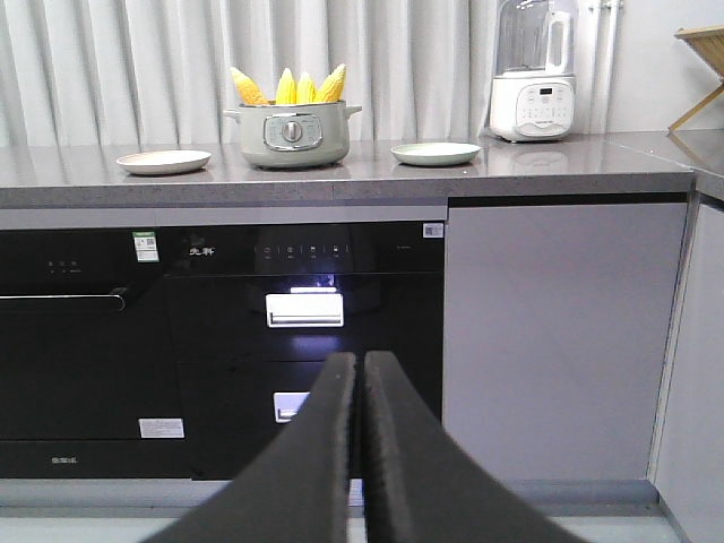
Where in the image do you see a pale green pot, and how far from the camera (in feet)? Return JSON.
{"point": [292, 138], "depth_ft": 4.0}

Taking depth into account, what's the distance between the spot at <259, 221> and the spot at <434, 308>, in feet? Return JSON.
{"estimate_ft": 1.3}

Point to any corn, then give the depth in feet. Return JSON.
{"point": [289, 85], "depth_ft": 4.5}

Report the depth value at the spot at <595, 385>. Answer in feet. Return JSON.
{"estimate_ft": 4.0}

